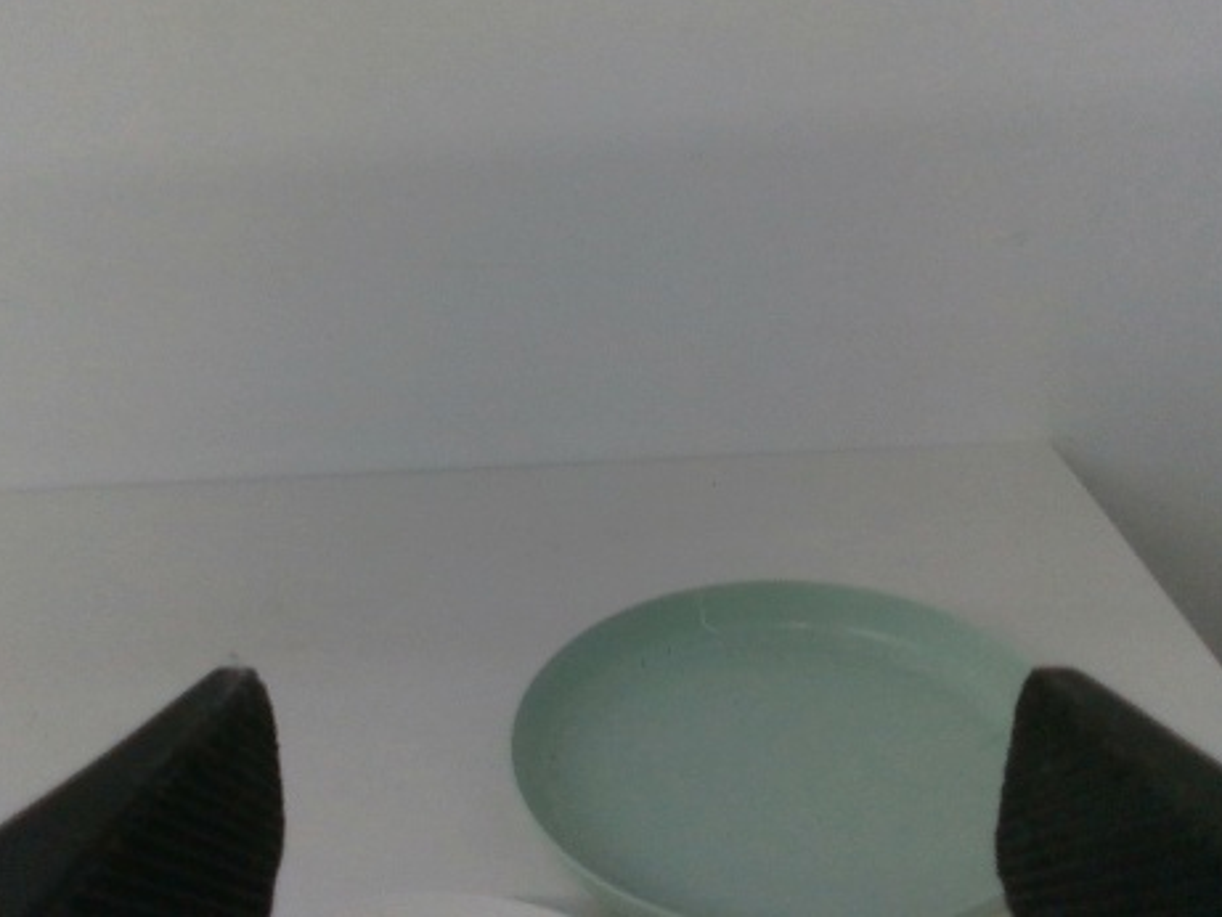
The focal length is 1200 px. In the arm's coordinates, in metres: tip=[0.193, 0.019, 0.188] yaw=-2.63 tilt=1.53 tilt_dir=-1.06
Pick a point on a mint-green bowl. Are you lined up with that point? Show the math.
Mint-green bowl: at (775, 748)
Where the gripper would land if lowered vertically: below the picture
Gap right in the picture ≈ 0.056 m
Gap up in the picture ≈ 0.248 m
Picture right, in the arm's axes = (cos(yaw), sin(yaw)) = (cos(-2.63), sin(-2.63)) = (-0.872, -0.490)
Picture up, in the arm's axes = (-sin(yaw), cos(yaw)) = (0.490, -0.872)
Move = gap right * picture right + gap up * picture up = 0.056 * (-0.872, -0.490) + 0.248 * (0.490, -0.872) = (0.073, -0.244) m
Goal = tip + move = (0.193, 0.019) + (0.073, -0.244) = (0.266, -0.225) m
Length of the move = sqrt(0.073^2 + (-0.244)^2) = 0.255 m
Lined up (within 0.02 m)? 0.255 >= 0.02, so no
